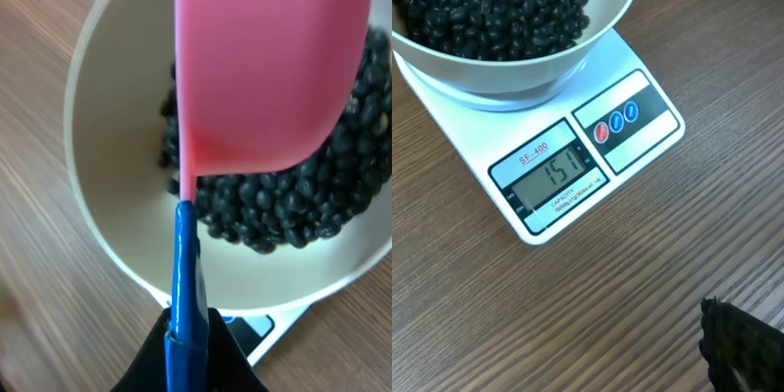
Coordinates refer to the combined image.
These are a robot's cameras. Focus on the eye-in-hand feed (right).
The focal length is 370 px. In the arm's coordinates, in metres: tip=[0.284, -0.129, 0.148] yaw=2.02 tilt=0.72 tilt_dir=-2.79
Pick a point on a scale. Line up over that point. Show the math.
Scale: pixel (552, 177)
Where the gripper would land: (514, 298)
Error right in the image ~ 0.023 m
Error up in the image ~ 0.079 m
Image right, in the arm's axes = (cos(yaw), sin(yaw)) = (cos(2.02), sin(2.02)) = (-0.434, 0.901)
Image up, in the arm's axes = (-sin(yaw), cos(yaw)) = (-0.901, -0.434)
Move = error right * image right + error up * image up = 0.023 * (-0.434, 0.901) + 0.079 * (-0.901, -0.434) = (-0.081, -0.014) m
Goal = tip + move = (0.284, -0.129) + (-0.081, -0.014) = (0.203, -0.143) m
Distance to move = sqrt((-0.081)**2 + (-0.014)**2) = 0.082 m
Lined up to begin with (within 0.02 m)? 0.082 >= 0.02, so no
